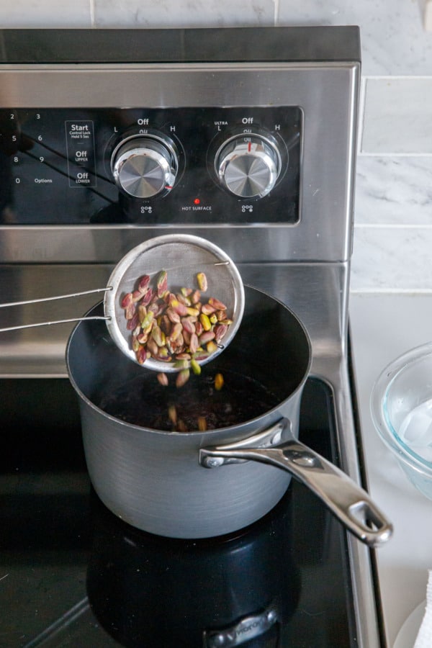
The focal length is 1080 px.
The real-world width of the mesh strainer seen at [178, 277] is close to 0.117 meters.
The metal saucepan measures 0.211 meters across.
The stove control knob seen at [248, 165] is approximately 0.057 meters in width.
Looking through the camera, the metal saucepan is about 0.821 meters away.
